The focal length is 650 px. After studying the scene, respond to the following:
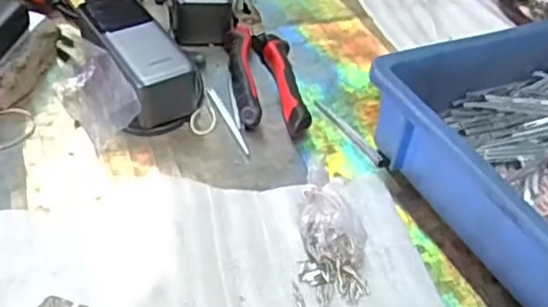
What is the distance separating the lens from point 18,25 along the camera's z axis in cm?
52.8

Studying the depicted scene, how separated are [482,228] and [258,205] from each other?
158 millimetres

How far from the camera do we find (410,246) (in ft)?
1.550

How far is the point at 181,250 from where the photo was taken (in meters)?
0.419

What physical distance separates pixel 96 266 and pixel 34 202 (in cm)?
8.1

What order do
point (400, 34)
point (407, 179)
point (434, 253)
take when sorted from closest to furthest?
point (434, 253)
point (407, 179)
point (400, 34)

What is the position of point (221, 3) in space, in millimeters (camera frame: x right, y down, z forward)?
(-50, -141, 611)

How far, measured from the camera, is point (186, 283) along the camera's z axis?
16.04 inches

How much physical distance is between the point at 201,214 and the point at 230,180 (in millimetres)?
64

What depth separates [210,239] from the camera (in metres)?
0.437

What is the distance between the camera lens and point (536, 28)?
1.941 ft

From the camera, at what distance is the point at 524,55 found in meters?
0.598

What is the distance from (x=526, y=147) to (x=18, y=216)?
0.409 metres

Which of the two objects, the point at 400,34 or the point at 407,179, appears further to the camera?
the point at 400,34

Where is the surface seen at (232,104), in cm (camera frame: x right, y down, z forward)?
(-3.6, -4.3, 56.4)

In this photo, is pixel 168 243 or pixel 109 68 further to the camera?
pixel 109 68

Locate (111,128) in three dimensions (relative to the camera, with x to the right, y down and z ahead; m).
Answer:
(-0.126, -0.020, 0.500)

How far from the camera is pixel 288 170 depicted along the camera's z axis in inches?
20.39

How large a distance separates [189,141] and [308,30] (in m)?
0.213

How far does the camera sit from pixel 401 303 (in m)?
0.434

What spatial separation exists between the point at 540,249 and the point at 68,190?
32.3 centimetres

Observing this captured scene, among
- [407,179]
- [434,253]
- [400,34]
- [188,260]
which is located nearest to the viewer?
[188,260]
